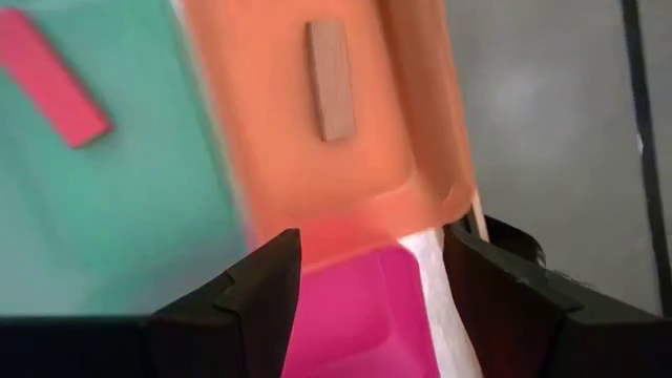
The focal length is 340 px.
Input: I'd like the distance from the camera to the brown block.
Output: approx. 231 mm
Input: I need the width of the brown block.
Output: approx. 26 mm
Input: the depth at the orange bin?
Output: approx. 251 mm
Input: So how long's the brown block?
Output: approx. 78 mm
